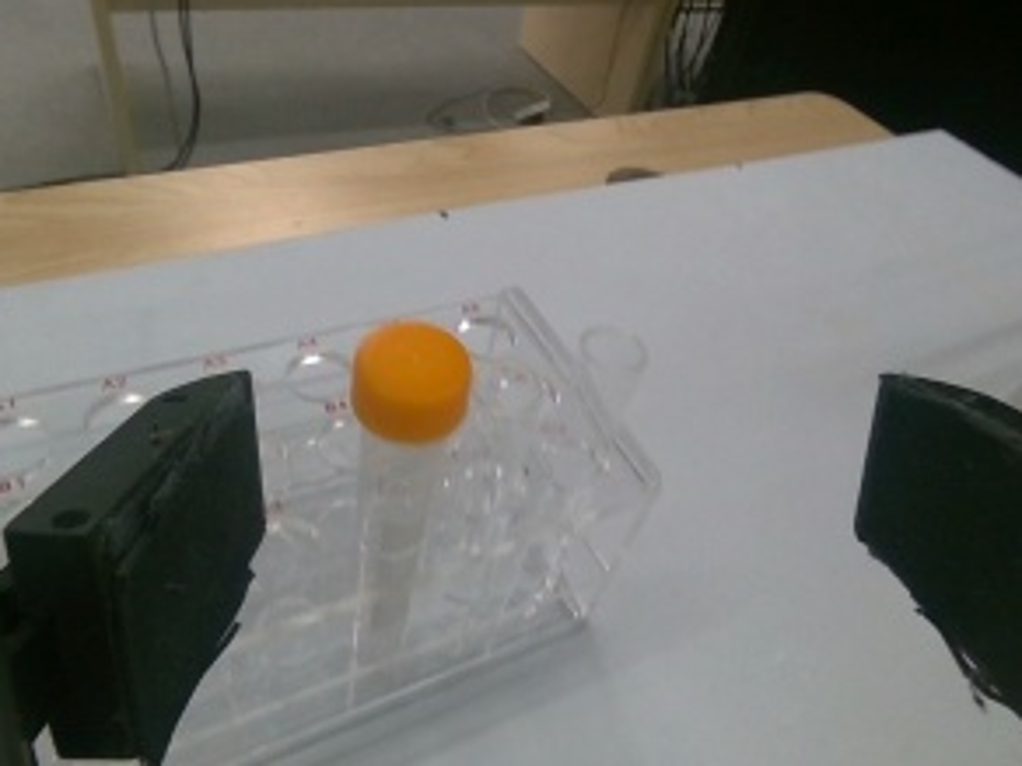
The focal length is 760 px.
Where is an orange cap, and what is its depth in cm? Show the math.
Position in the image: (414, 365)
Edge pixels: (411, 323), (411, 442)
Size in pixels = 442 − 323 = 119 px
True size ≈ 2.1 cm
Depth = focal length × true size ÷ size in pixels = 760 × 2.1 ÷ 119 = 13.4 cm
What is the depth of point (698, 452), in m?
0.295
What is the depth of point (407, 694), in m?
0.215
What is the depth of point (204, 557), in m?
0.079
